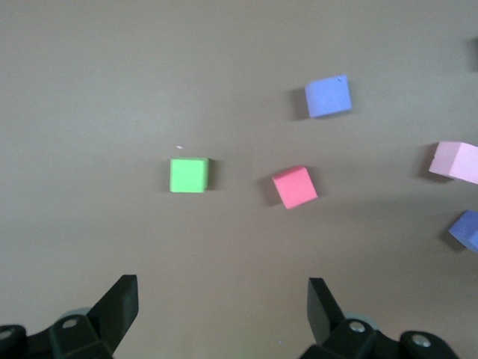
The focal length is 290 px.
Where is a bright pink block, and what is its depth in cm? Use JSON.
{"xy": [296, 190], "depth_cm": 53.1}
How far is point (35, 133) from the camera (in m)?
0.583
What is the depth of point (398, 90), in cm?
55.7
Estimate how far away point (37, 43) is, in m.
0.556
